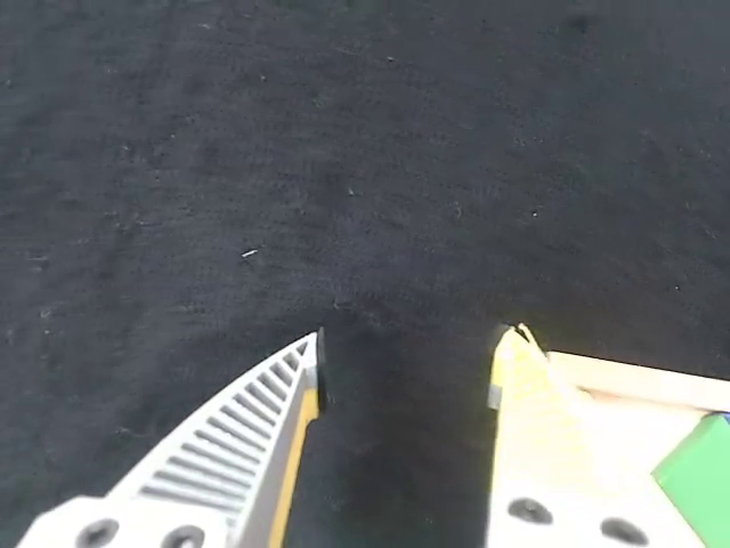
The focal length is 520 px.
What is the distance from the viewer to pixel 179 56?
0.181 m

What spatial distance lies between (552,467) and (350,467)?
8.2 cm

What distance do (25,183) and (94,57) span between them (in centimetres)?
4.9

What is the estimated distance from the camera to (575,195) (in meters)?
0.191

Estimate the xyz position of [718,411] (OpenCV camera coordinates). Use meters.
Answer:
(0.124, 0.049, 0.176)

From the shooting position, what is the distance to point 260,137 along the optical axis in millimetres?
178

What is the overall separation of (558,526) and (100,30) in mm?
197

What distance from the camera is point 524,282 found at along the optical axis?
0.587 feet

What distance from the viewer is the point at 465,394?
16.6 cm

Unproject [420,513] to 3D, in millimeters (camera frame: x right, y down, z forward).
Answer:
(20, 73, 155)

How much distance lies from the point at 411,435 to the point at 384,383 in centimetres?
1.8

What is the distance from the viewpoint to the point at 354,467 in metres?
0.155

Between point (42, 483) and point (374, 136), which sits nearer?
point (42, 483)

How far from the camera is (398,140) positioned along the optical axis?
18.6 cm

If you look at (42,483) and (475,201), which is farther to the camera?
(475,201)

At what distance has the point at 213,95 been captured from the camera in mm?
180

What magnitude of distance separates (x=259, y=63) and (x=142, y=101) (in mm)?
42

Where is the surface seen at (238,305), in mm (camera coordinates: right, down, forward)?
(-36, 12, 162)

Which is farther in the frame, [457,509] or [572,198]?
[572,198]

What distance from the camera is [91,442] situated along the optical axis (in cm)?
14.6

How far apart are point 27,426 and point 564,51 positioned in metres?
0.227
